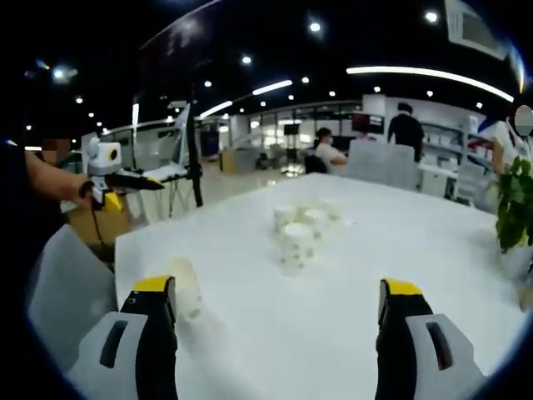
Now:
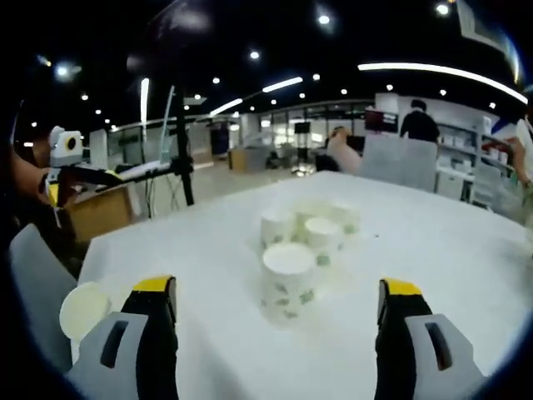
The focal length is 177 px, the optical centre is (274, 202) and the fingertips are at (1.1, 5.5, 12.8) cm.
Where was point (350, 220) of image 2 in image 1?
[337, 218]
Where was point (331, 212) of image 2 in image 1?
[321, 211]
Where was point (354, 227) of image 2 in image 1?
[341, 224]
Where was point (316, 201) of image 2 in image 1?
[307, 201]
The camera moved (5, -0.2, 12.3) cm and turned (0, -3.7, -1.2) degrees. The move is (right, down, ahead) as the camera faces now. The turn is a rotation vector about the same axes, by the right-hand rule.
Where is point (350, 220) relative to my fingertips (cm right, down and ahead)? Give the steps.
In image 1: (337, 218)
Lens distortion: small
Without the rotation = (337, 218) rotated by (0, 3.7, 1.2) degrees = (350, 220)
Parallax in x = 350 - 350 = 0 px, too small to triangulate
Depth ≈ 27.4 cm
Right of the camera ≈ 12.5 cm
Down from the camera ≈ 3.0 cm
Offset = (right, down, depth) - fingertips = (12.5, 3.0, 27.4) - (1.1, 5.5, 12.8) = (11.4, -2.5, 14.6) cm
If I closed now, would that point be between the fingertips? no
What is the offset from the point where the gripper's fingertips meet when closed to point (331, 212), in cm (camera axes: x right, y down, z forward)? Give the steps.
In image 1: (321, 211)
Lens distortion: small
Without the rotation = (321, 211) rotated by (0, 3.7, 1.2) degrees = (333, 212)
Parallax in x = 333 - 331 = 2 px, too small to triangulate
Depth ≈ 27.9 cm
Right of the camera ≈ 9.4 cm
Down from the camera ≈ 1.6 cm
Offset = (right, down, depth) - fingertips = (9.4, 1.6, 27.9) - (1.1, 5.5, 12.8) = (8.3, -3.9, 15.1) cm
If I closed now, would that point be between the fingertips? no
